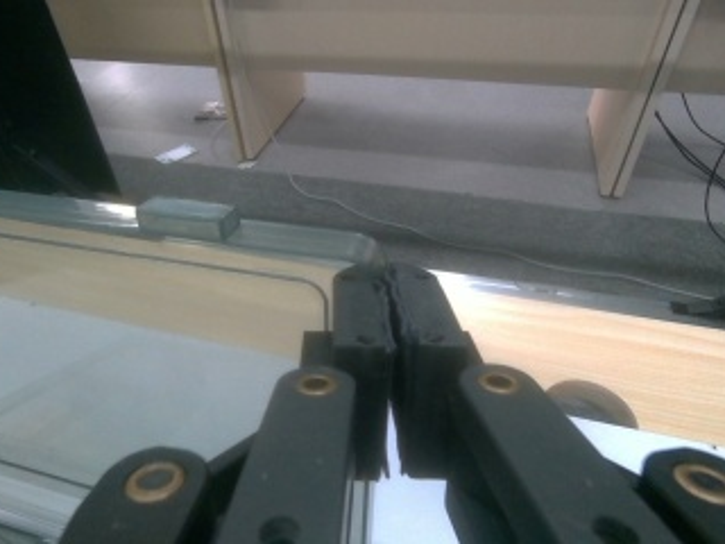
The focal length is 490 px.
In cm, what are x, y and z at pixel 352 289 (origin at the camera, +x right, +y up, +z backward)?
(-0.2, -0.3, -9.6)

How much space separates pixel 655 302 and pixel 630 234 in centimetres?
25.8

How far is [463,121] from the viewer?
1.95 metres

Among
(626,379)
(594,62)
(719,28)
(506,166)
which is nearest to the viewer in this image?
(626,379)

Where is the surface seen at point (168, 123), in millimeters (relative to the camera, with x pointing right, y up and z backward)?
(-807, 617, -2002)

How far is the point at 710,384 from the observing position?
0.29 meters

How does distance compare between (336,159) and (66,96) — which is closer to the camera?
(66,96)

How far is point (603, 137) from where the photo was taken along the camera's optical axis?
5.323 ft

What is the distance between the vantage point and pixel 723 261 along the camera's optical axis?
1.31 metres

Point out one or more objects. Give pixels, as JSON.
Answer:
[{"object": "lid", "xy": [84, 341]}]

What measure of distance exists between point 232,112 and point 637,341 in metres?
1.56

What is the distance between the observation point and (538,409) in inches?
2.59

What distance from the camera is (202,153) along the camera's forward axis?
1.81 m

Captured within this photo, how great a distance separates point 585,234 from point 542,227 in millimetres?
115

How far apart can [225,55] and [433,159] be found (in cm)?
76.6

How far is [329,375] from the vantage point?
72mm

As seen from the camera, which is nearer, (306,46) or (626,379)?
(626,379)

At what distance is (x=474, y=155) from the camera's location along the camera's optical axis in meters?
1.76
